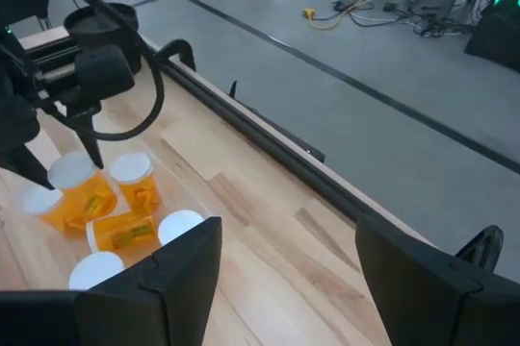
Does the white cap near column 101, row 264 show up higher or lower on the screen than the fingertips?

Lower

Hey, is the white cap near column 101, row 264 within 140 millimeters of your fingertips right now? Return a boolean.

False

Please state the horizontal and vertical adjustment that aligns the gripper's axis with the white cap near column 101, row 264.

Left 152 millimeters, down 116 millimeters

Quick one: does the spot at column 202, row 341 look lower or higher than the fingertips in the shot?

Lower

